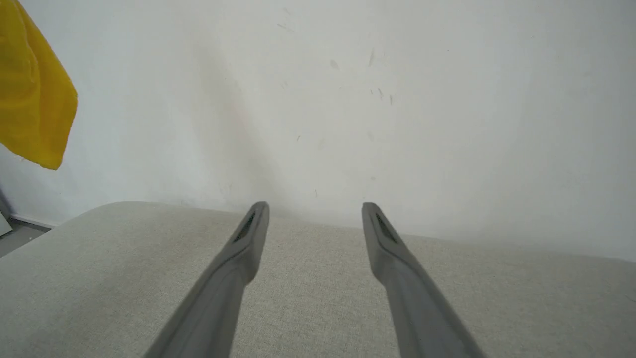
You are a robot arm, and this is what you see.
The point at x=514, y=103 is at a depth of 0.361 m.
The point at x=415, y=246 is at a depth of 0.375 m.
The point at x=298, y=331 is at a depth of 0.247 m.
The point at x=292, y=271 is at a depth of 0.324 m.
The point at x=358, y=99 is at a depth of 0.429 m.
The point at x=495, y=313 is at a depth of 0.256 m.
